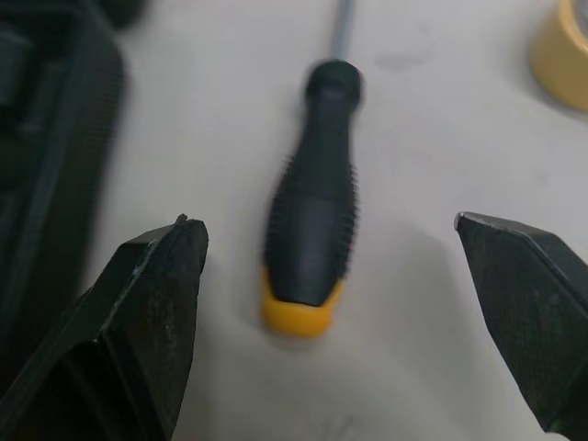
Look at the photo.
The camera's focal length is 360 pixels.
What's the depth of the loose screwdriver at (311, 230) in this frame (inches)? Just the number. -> 3.6
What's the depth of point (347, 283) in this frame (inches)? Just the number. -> 3.9
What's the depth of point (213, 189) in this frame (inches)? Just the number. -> 4.4
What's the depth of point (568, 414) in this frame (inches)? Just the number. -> 2.3
